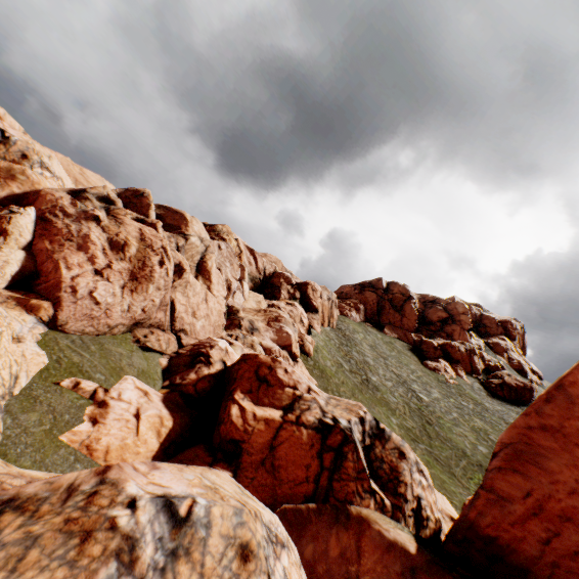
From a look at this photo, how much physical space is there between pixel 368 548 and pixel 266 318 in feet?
76.6

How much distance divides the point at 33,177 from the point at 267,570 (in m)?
20.3

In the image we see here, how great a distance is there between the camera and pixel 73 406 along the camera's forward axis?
11.5m

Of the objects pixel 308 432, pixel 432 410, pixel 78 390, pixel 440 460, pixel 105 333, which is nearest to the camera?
pixel 78 390

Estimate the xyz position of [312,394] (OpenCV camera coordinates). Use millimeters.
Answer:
(1124, 5071, 15923)

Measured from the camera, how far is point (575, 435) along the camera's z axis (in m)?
13.5

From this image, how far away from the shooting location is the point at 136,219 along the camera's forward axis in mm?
19908

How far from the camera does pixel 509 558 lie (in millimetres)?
11925

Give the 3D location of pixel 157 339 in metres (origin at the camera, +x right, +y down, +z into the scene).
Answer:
(-6.81, 2.55, 16.96)

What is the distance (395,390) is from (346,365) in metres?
7.03

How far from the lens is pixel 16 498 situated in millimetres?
5446

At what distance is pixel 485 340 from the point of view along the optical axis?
73.8 metres

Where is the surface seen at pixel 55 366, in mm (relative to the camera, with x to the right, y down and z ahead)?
(-8594, 2841, 12189)

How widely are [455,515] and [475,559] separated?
9120 mm

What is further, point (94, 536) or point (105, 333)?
point (105, 333)

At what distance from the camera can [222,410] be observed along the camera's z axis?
1422cm

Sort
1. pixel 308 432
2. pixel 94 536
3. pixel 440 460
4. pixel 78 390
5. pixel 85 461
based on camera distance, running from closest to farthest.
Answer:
1. pixel 94 536
2. pixel 85 461
3. pixel 78 390
4. pixel 308 432
5. pixel 440 460

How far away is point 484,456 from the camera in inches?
1308

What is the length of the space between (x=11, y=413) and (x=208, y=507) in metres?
7.84

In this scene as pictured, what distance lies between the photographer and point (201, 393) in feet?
50.8

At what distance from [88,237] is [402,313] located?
59142mm

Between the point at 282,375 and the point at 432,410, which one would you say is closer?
the point at 282,375

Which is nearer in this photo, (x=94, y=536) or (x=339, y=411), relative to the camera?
(x=94, y=536)
